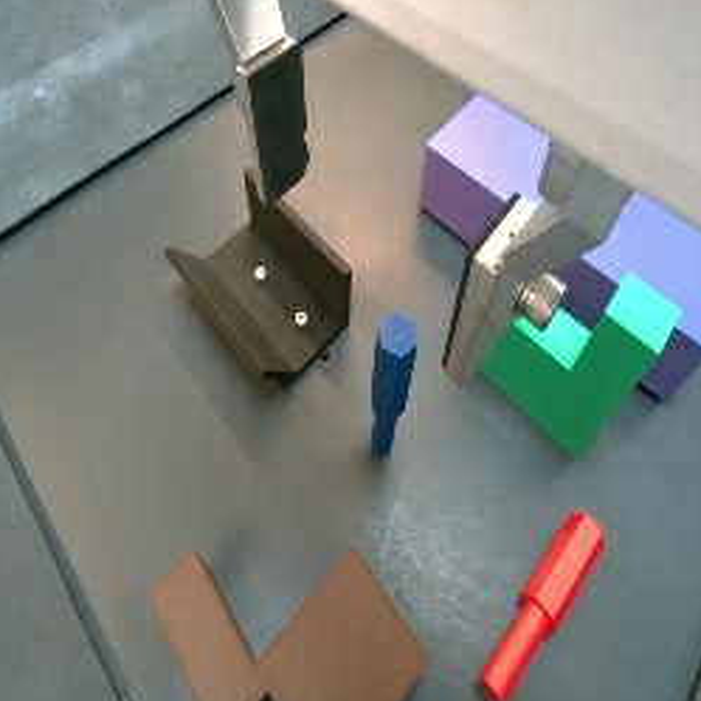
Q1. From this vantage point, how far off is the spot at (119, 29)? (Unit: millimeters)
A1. 429 millimeters

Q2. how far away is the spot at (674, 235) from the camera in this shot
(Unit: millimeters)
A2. 327 millimeters

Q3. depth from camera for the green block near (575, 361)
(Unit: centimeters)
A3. 26.9 centimeters

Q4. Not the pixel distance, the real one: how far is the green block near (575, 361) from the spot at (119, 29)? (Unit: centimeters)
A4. 47.0 centimeters

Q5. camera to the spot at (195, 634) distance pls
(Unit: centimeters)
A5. 22.8 centimeters

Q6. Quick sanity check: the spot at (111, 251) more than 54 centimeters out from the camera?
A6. No

